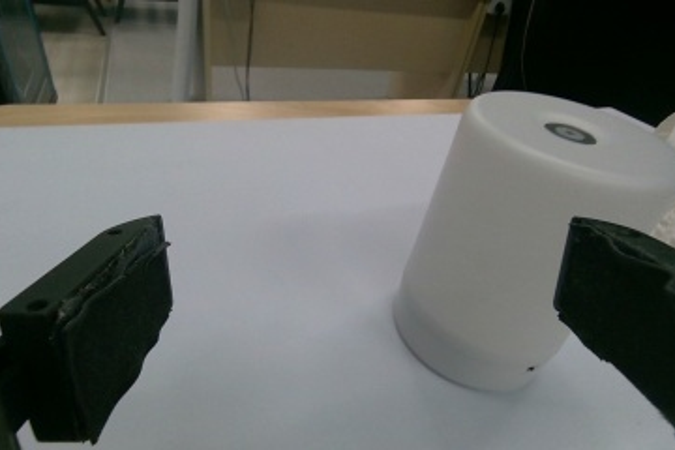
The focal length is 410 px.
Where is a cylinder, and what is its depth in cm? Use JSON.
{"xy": [550, 162], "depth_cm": 14.0}
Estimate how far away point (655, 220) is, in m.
0.144
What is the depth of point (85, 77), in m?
2.152
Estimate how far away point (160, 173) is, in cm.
31.4
